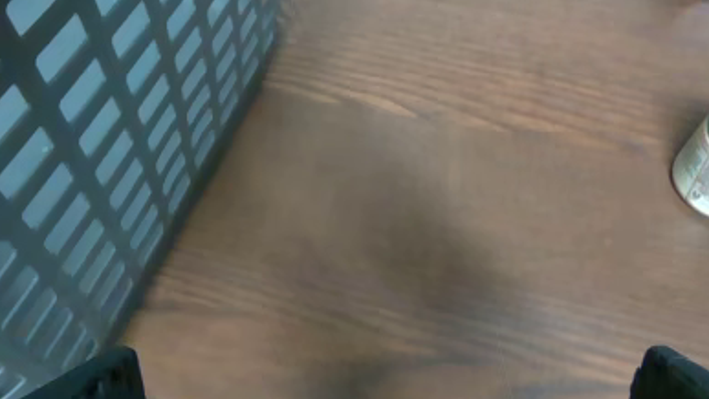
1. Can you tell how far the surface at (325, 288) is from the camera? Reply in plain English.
By my estimate, the surface at (325, 288) is 0.392m from the camera.
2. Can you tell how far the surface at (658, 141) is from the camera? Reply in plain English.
By my estimate, the surface at (658, 141) is 0.451m from the camera.
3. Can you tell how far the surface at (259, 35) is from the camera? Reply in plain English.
By my estimate, the surface at (259, 35) is 0.418m from the camera.
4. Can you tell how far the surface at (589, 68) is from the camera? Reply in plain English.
By my estimate, the surface at (589, 68) is 0.493m from the camera.
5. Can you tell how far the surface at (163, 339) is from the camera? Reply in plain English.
By my estimate, the surface at (163, 339) is 0.376m from the camera.
